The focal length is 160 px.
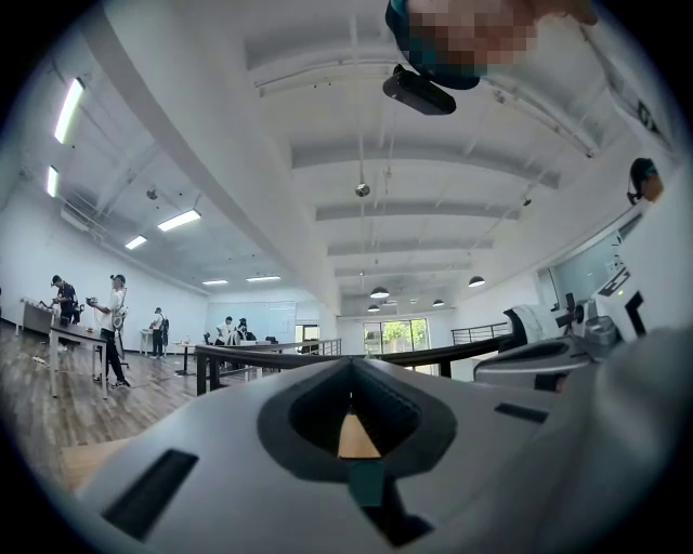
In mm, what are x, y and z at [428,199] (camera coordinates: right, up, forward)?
(1745, 1683, 3120)

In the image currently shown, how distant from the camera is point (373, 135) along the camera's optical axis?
1.86m

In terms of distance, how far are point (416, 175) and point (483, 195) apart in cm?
173.4

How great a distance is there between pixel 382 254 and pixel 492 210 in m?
3.20

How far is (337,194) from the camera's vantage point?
2.99 meters

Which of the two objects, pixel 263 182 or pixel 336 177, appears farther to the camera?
pixel 336 177

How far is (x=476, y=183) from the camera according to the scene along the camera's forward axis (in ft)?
8.14

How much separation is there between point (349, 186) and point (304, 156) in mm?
983

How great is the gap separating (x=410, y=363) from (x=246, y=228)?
1.78m

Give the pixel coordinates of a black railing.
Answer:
(271, 352)

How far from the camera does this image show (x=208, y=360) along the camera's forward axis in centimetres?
77.2

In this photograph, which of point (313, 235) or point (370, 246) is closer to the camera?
point (313, 235)

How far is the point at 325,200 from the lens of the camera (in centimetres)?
314.3

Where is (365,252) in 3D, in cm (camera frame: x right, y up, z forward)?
(52.6, 71.7, 463.2)

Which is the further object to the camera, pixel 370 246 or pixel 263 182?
pixel 370 246

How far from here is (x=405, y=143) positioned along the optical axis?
194.2 cm

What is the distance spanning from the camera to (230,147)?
3.181ft

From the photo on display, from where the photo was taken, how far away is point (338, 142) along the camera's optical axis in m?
1.96
